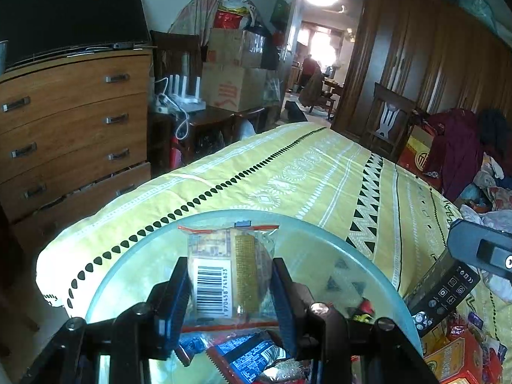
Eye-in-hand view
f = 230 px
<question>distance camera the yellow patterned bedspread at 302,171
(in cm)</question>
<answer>67.0 cm.</answer>
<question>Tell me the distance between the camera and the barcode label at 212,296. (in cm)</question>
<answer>9.5 cm.</answer>
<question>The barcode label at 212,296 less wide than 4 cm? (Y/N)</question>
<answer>Y.</answer>
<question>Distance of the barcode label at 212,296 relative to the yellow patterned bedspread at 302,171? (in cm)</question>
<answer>64.1 cm.</answer>
